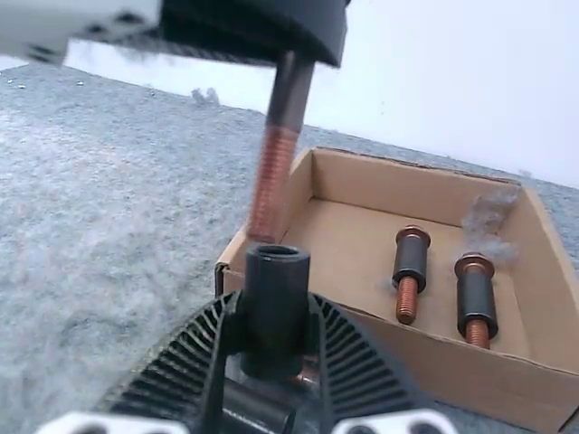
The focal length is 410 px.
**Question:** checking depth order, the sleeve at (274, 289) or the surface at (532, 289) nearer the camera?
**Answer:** sleeve at (274, 289)

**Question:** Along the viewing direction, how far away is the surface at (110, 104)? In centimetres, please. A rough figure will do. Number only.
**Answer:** 49

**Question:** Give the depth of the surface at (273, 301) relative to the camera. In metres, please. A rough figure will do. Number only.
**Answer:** 0.11

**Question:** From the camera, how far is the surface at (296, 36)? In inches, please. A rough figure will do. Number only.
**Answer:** 3

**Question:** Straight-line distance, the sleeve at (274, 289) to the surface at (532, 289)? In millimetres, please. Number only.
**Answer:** 175

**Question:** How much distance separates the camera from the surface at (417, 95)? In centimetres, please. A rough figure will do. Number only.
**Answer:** 41

